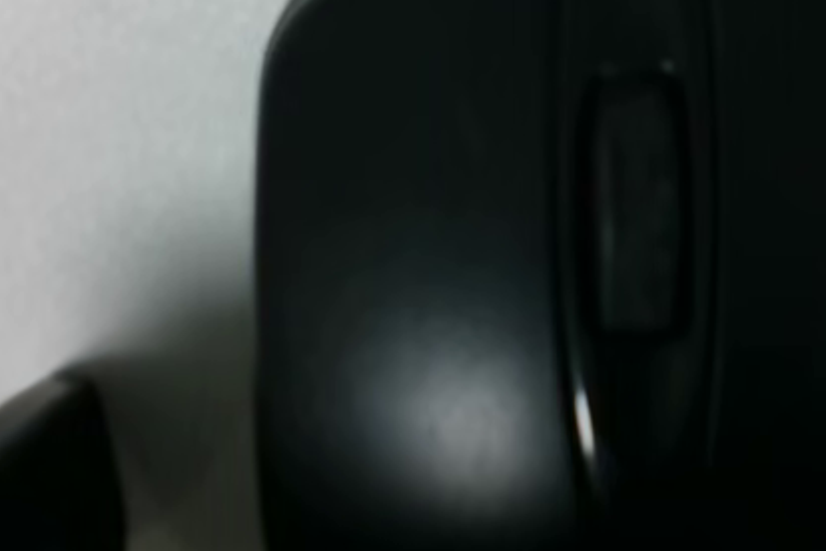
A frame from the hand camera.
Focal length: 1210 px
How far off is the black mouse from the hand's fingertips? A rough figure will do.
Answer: ~4 centimetres
